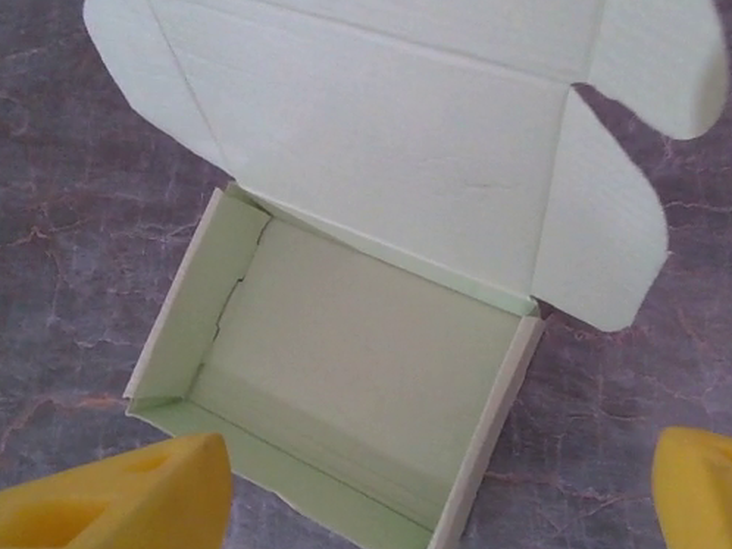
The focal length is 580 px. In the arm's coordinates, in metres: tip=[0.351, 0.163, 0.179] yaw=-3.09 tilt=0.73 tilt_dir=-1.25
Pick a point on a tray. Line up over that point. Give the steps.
Tray: at (346, 385)
Going straight down, the gripper lands at: (524, 413)
Gap right in the image ≈ -0.081 m
Gap up in the image ≈ 0.012 m
Image right, in the arm's axes = (cos(yaw), sin(yaw)) = (cos(-3.09), sin(-3.09)) = (-0.999, -0.052)
Image up, in the arm's axes = (-sin(yaw), cos(yaw)) = (0.052, -0.999)
Move = gap right × image right + gap up × image up = -0.081 × (-0.999, -0.052) + 0.012 × (0.052, -0.999) = (0.082, -0.008) m
Target = tip + move = (0.351, 0.163) + (0.082, -0.008) = (0.433, 0.155) m
Distance to move = √(0.082² + (-0.008)²) = 0.082 m
Lined up before the move (within 0.02 m)? 0.082 ≥ 0.02, so no
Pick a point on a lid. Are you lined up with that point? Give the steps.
Lid: at (387, 85)
Going straight down, the gripper lands at: (524, 413)
Gap right in the image ≈ -0.025 m
Gap up in the image ≈ 0.093 m
Image right, in the arm's axes = (cos(yaw), sin(yaw)) = (cos(-3.09), sin(-3.09)) = (-0.999, -0.052)
Image up, in the arm's axes = (-sin(yaw), cos(yaw)) = (0.052, -0.999)
Move = gap right × image right + gap up × image up = -0.025 × (-0.999, -0.052) + 0.093 × (0.052, -0.999) = (0.030, -0.092) m
Target = tip + move = (0.351, 0.163) + (0.030, -0.092) = (0.381, 0.071) m
Distance to move = √(0.030² + (-0.092)²) = 0.097 m
Lined up (within 0.02 m)? 0.097 ≥ 0.02, so no
